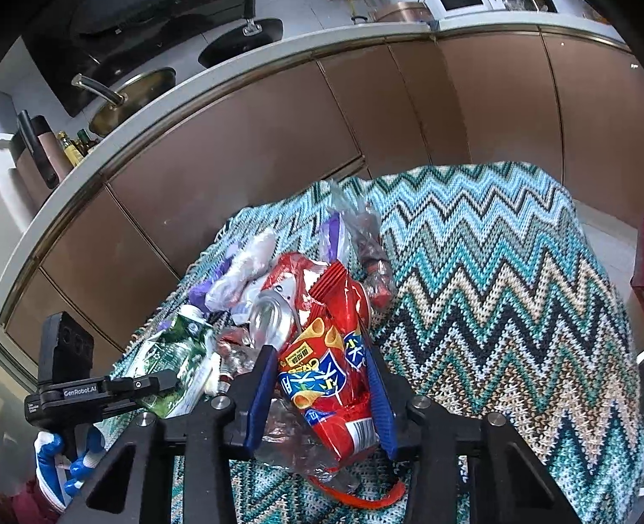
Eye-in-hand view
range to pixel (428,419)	2.5 inches
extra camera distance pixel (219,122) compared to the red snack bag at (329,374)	14.8 inches
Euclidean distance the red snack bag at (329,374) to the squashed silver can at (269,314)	3.6 inches
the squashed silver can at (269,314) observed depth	7.3 inches
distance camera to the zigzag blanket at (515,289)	6.4 inches
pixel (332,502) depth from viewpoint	4.2 inches
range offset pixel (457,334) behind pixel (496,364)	1.2 inches
